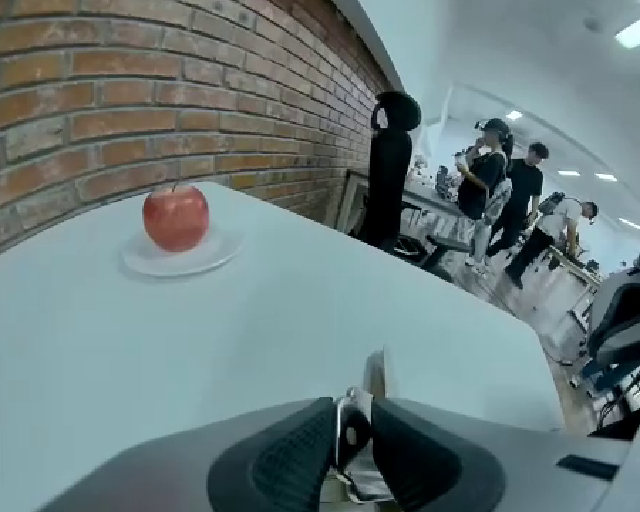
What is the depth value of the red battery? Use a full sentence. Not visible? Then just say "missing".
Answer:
missing
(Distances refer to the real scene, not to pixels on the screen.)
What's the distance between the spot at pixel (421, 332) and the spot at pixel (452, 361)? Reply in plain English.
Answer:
Straight-line distance, the spot at pixel (421, 332) to the spot at pixel (452, 361): 4.8cm.
